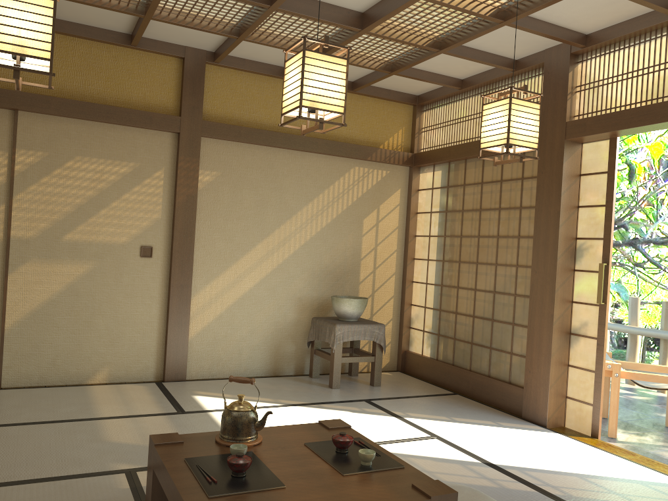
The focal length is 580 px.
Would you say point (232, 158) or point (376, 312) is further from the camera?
point (376, 312)

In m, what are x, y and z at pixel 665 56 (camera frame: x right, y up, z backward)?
(2.21, 1.29, -3.90)

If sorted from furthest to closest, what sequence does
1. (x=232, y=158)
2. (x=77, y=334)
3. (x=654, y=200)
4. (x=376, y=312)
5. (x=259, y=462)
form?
1. (x=654, y=200)
2. (x=376, y=312)
3. (x=232, y=158)
4. (x=77, y=334)
5. (x=259, y=462)

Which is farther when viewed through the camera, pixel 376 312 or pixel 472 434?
pixel 376 312

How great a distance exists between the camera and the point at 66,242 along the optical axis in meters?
4.87

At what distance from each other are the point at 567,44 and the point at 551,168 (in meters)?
0.96

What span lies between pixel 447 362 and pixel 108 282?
325 cm

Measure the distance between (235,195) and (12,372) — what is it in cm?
239

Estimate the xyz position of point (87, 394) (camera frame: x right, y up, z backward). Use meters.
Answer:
(-1.95, -1.14, -4.61)

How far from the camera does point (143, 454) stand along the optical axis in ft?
11.2

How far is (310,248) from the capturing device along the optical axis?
5.88 meters

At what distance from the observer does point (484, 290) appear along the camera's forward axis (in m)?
5.33

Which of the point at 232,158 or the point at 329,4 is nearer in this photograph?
the point at 329,4

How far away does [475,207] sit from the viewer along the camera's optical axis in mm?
5517

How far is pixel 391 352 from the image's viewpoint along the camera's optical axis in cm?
635

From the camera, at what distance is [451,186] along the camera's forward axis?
19.2ft

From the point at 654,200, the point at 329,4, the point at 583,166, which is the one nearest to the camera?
the point at 329,4

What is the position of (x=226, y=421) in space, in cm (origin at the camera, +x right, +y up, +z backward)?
(-49, -78, -268)

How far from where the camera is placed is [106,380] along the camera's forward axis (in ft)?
16.5

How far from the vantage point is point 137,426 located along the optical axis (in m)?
3.89

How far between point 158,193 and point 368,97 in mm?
2415

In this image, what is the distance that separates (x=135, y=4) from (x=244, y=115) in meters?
1.51

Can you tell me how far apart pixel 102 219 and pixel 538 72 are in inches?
154
